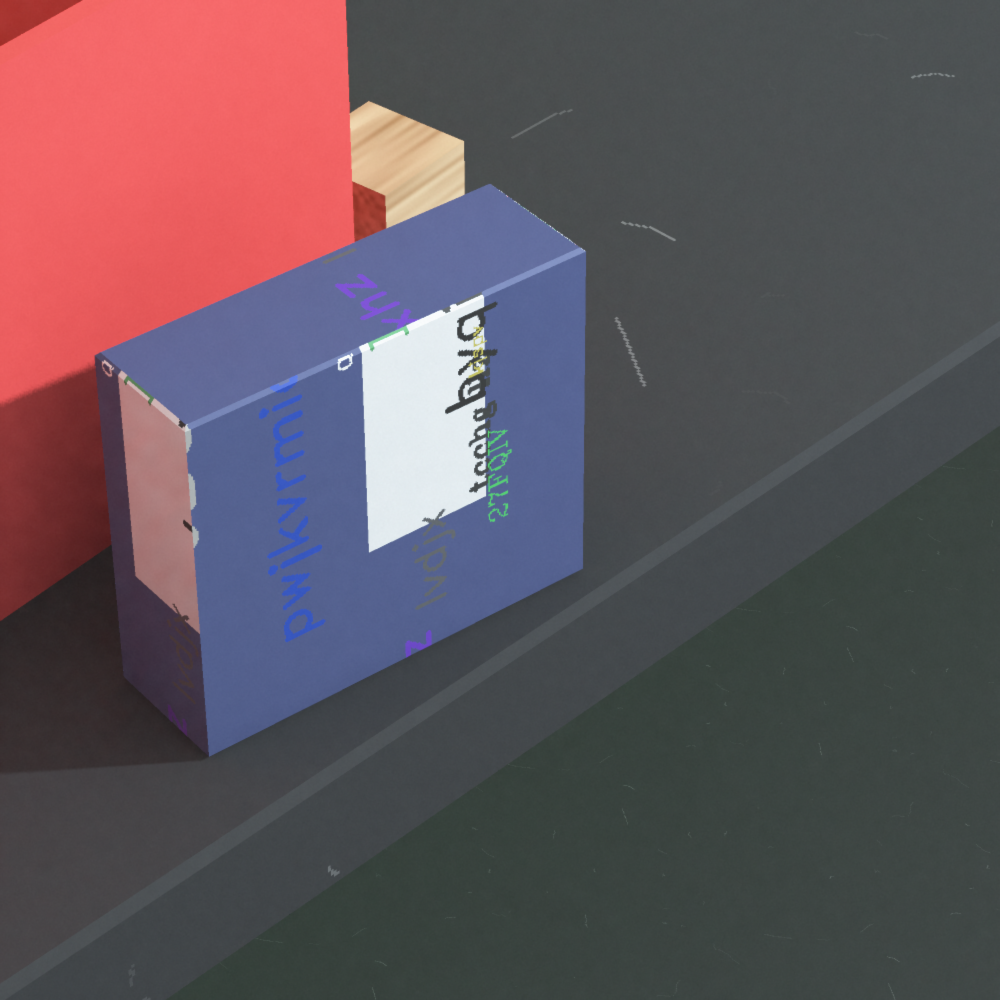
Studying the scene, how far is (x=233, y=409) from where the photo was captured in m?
0.646

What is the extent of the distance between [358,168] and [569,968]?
2.984 ft

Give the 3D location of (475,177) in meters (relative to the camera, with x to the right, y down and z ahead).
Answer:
(-0.006, -0.074, 0.845)

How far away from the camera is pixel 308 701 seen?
2.293 feet

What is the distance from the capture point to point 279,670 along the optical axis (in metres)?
0.689

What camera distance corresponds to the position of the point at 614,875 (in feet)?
5.601

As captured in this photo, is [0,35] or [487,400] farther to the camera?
[0,35]

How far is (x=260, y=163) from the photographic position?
2.388 ft

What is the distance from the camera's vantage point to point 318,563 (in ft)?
2.234

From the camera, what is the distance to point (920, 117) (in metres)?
0.864

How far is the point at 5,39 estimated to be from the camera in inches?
31.57

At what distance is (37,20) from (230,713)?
184 mm

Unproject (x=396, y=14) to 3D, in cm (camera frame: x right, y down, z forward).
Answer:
(-2.5, -11.9, 90.2)

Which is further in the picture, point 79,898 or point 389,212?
point 389,212

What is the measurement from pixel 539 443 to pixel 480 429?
0.017 metres

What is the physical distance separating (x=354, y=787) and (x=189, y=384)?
0.090m

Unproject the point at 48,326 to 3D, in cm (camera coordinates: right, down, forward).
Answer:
(-8.6, -3.3, 69.6)

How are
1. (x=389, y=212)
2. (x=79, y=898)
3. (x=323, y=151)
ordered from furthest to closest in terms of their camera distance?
(x=389, y=212)
(x=323, y=151)
(x=79, y=898)

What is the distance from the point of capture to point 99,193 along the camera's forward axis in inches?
27.26

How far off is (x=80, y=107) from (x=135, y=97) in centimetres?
1.5

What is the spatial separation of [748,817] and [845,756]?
65 mm

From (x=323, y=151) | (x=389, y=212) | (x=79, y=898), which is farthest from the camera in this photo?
(x=389, y=212)

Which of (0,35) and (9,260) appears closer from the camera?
(9,260)
